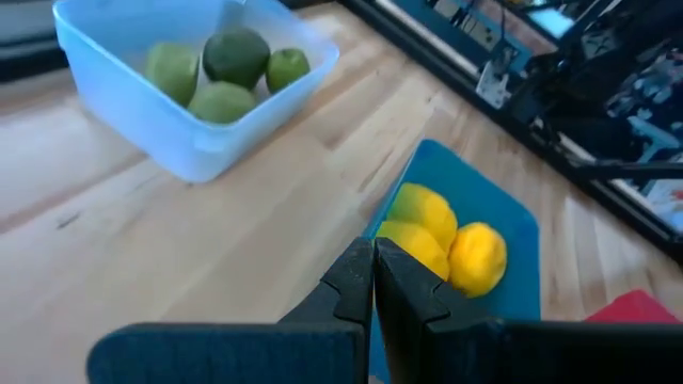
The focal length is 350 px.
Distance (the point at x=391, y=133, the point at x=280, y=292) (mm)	247
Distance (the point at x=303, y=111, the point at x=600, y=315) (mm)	351
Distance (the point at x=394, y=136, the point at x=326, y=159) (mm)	117
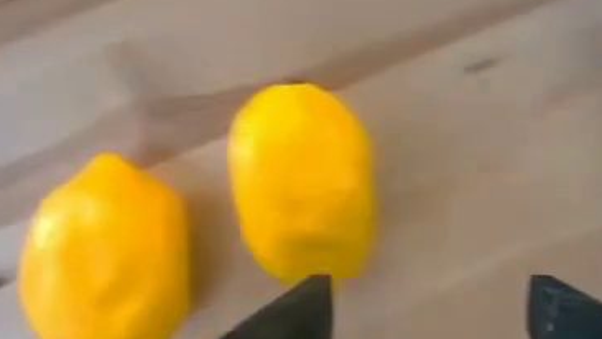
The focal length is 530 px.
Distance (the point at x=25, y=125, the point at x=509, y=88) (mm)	178
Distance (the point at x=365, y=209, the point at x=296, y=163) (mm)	27
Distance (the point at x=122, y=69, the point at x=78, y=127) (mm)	27
